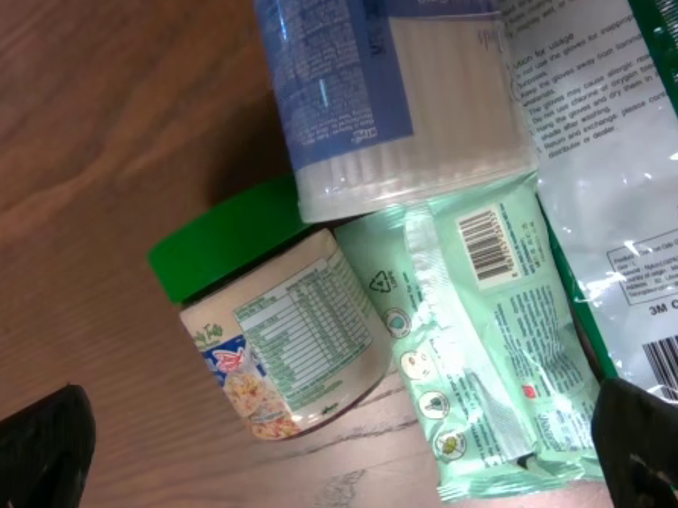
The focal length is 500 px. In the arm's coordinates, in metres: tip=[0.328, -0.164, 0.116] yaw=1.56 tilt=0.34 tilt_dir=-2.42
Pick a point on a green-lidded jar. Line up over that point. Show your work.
Green-lidded jar: at (280, 317)
Where the gripper would land: (399, 286)
Offset right in the picture ≈ -0.034 m
Offset up in the picture ≈ -0.001 m
Picture right, in the arm's axes = (cos(yaw), sin(yaw)) = (cos(1.56), sin(1.56)) = (0.011, 1.000)
Picture up, in the arm's axes = (-sin(yaw), cos(yaw)) = (-1.000, 0.011)
Move = offset right × picture right + offset up × picture up = -0.034 × (0.011, 1.000) + (-0.001) × (-1.000, 0.011) = (0.001, -0.034) m
New position = tip + move = (0.328, -0.164) + (0.001, -0.034) = (0.329, -0.198) m
Length of the move = √(0.001² + (-0.034)²) = 0.034 m
Lined up before the move (within 0.02 m)? 0.034 ≥ 0.02, so no
